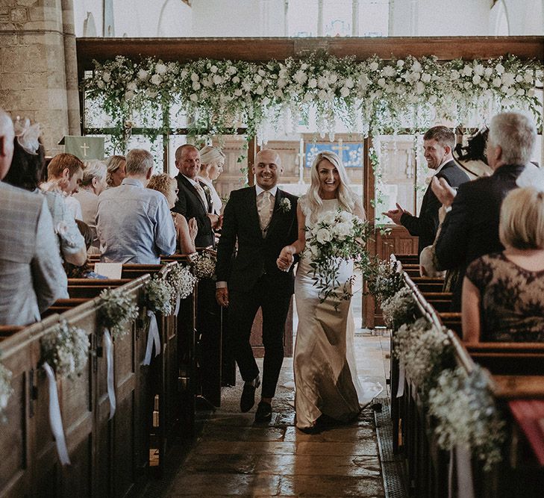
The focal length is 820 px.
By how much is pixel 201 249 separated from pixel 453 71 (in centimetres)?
356

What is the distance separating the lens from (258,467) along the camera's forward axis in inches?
184

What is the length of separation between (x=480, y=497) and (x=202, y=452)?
2984 millimetres

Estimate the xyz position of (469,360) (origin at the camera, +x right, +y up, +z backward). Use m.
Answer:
(0.54, -0.30, -2.22)

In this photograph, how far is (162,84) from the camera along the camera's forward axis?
848 cm

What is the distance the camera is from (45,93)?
27.5 ft

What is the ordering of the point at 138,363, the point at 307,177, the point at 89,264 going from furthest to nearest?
the point at 307,177 > the point at 89,264 > the point at 138,363

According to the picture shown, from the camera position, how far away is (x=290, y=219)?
561 centimetres

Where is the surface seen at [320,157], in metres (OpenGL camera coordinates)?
(0.32, 0.61, -5.43)

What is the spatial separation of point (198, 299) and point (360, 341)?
3.21 metres

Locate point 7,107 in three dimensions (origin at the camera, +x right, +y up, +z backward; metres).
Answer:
(-2.72, 1.45, -8.41)

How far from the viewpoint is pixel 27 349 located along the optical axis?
2.47m

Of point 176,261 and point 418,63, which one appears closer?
point 176,261

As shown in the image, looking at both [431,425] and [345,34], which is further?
[345,34]

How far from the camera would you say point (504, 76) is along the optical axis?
824 centimetres

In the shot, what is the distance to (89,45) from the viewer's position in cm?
862

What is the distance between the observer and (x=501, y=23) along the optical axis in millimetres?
15430

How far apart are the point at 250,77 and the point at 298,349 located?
3861 millimetres

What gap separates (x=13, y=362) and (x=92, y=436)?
101cm

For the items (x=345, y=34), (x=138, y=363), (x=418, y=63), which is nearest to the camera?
(x=138, y=363)

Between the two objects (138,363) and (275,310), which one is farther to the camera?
(275,310)

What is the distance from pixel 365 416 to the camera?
579 centimetres

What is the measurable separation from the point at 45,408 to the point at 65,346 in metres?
0.21
